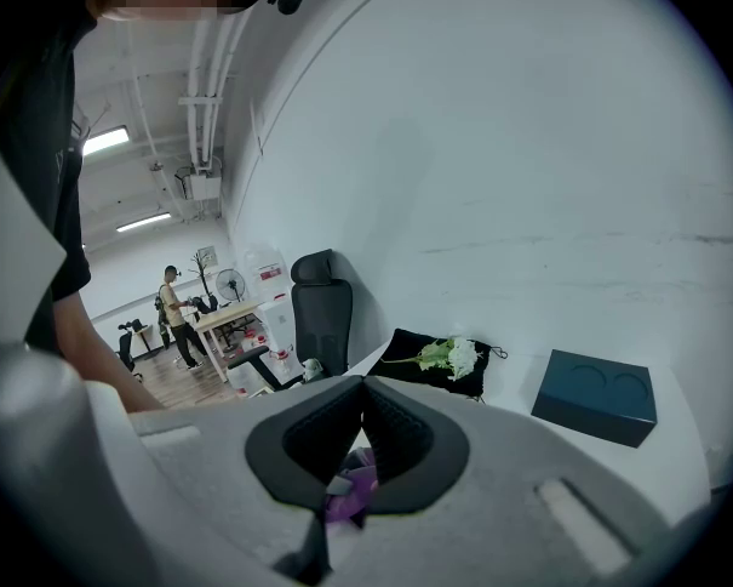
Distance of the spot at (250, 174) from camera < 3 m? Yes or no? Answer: yes
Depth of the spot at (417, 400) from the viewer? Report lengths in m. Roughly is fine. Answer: The camera is 0.08 m from the spot at (417, 400).
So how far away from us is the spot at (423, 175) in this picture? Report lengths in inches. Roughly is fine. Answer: Its depth is about 18 in.
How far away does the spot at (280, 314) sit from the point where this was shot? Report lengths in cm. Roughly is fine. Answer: Roughly 144 cm.
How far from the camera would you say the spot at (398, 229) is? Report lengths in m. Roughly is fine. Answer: Its depth is about 0.59 m.
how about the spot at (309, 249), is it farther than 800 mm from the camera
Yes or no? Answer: yes
